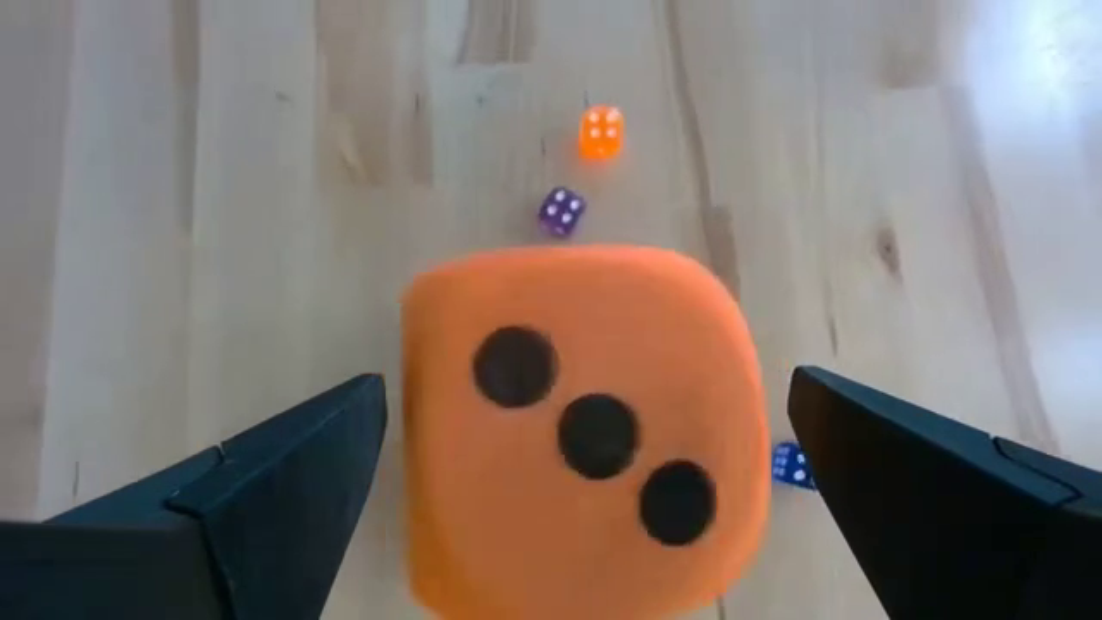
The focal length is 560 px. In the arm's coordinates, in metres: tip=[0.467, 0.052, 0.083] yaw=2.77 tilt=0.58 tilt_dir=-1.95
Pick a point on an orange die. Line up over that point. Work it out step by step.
Orange die: pixel (586, 433)
Spot straight below the gripper: (602, 401)
Offset right in the image ≈ -0.003 m
Offset up in the image ≈ -0.006 m
Image right, in the arm's axes = (cos(yaw), sin(yaw)) = (cos(2.77), sin(2.77)) = (-0.932, 0.363)
Image up, in the arm's axes = (-sin(yaw), cos(yaw)) = (-0.363, -0.932)
Move = offset right × image right + offset up × image up = -0.003 × (-0.932, 0.363) + (-0.006) × (-0.363, -0.932) = (0.005, 0.005) m
Target = tip + move = (0.467, 0.052) + (0.005, 0.005) = (0.472, 0.057) m
Length of the move = √(0.005² + 0.005²) = 0.007 m
Lined up before moving (within 0.02 m)? 0.007 < 0.02, so yes
